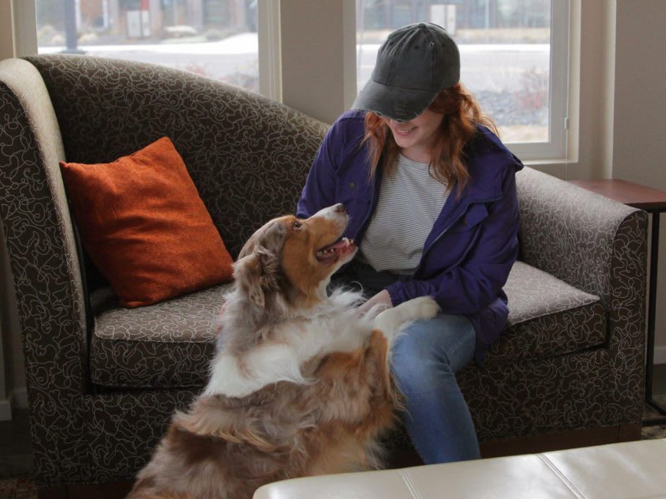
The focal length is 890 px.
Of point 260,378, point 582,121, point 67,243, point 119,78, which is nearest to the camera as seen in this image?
point 260,378

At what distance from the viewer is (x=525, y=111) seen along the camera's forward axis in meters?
3.49

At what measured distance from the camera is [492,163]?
2223mm

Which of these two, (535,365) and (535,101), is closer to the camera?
(535,365)

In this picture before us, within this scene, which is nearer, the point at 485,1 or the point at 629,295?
the point at 629,295

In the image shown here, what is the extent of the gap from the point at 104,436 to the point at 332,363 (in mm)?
705

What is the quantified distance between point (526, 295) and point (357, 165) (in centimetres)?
64

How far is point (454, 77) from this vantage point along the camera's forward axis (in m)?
2.12

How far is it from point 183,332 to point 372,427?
596 millimetres

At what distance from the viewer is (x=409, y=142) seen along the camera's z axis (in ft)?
7.14

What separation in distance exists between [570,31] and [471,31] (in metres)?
0.38

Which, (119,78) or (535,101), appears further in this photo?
(535,101)

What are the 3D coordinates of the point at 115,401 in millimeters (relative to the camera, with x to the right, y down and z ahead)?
(-554, 388, 2285)

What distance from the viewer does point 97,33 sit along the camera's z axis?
10.4 feet

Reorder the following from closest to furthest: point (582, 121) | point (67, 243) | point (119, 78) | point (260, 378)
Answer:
point (260, 378)
point (67, 243)
point (119, 78)
point (582, 121)

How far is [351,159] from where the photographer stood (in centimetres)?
233

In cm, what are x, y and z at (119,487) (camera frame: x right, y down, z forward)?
(-56, 62, 235)

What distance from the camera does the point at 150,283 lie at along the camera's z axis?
253 centimetres

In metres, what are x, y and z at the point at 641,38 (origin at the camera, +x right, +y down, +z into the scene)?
(1.12, -0.77, 3.22)

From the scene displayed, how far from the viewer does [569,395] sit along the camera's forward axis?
2.48m

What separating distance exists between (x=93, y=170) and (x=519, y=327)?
4.18ft

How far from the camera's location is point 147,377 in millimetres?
2271

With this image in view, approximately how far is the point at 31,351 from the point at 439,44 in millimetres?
1252
